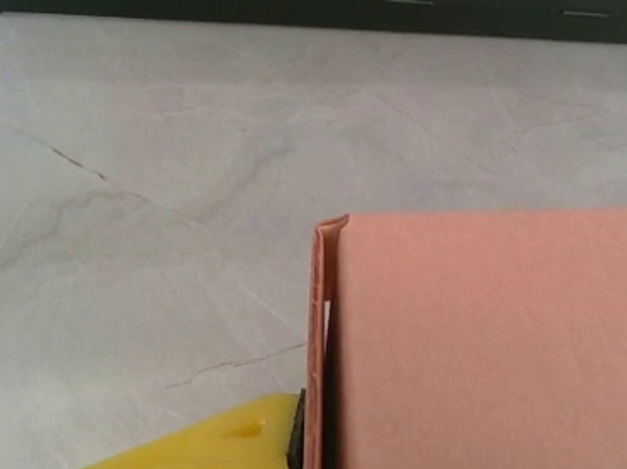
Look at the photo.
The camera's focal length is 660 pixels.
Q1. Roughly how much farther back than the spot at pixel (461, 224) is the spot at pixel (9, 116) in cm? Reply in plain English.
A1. 12.2 cm.

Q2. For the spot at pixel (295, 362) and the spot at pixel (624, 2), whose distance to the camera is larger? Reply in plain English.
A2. The spot at pixel (624, 2).

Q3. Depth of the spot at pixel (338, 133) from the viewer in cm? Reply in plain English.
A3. I'd estimate 22.6 cm.

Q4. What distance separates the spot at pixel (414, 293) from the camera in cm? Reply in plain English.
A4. The depth is 6.7 cm.

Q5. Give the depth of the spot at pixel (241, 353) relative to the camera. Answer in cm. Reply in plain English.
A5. It's 19.6 cm away.

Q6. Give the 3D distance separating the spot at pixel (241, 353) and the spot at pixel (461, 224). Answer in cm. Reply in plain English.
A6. 13.4 cm

